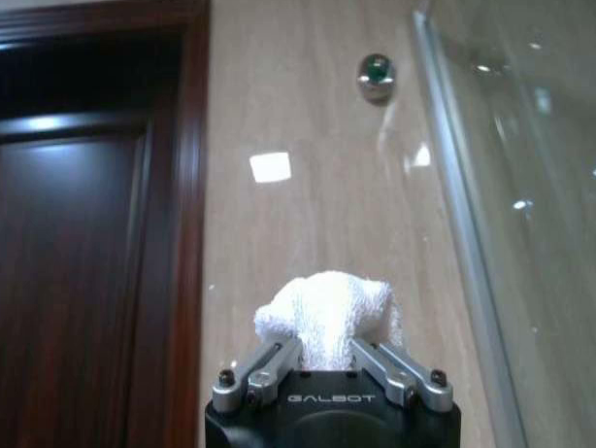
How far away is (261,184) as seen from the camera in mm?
681

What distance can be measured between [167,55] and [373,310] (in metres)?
0.830

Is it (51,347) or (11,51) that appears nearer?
(51,347)

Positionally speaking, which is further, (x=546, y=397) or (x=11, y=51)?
(x=11, y=51)

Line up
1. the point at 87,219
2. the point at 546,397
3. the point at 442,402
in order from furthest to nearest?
the point at 87,219 → the point at 546,397 → the point at 442,402

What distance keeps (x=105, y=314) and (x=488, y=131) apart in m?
0.812

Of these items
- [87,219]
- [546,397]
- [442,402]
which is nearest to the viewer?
[442,402]

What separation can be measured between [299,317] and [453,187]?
0.557m

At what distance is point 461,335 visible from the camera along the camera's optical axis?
0.563 meters

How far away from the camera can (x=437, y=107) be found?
70.1 cm

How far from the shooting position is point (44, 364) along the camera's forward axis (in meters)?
0.567

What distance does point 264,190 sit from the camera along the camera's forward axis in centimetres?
67.6

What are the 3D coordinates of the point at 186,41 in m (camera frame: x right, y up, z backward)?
(-0.277, 0.342, -0.797)

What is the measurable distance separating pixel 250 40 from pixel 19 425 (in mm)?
770

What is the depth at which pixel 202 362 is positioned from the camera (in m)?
0.572

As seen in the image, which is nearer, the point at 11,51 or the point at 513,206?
the point at 513,206

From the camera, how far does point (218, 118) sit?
0.742m

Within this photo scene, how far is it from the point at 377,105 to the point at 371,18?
8.32 inches

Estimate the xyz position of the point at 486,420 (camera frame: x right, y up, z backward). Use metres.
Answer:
(0.321, -0.249, -0.516)

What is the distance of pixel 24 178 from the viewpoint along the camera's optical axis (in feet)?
2.536

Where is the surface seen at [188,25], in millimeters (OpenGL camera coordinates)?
(-276, 376, -807)

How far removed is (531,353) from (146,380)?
26.01 inches

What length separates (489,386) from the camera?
1.707 feet
